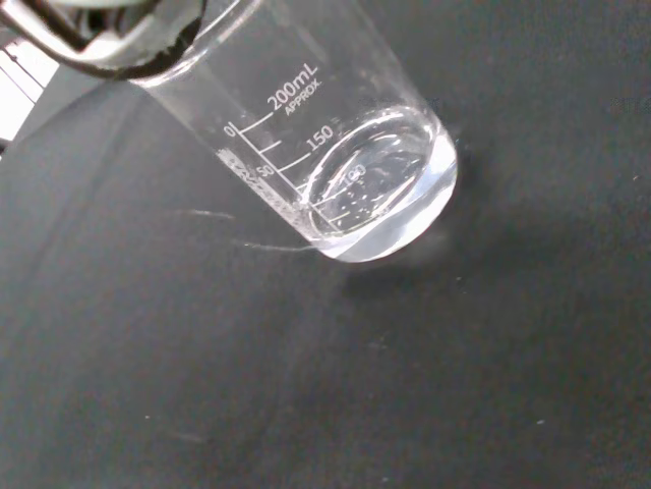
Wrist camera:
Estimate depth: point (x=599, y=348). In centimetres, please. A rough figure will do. Approx. 15 cm
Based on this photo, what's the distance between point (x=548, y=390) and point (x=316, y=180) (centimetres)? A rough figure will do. Approx. 9 cm
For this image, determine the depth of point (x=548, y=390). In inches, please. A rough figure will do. Approx. 6 in
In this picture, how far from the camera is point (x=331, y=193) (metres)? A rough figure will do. Approx. 0.20 m
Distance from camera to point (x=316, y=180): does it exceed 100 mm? Yes
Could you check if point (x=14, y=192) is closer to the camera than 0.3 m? No
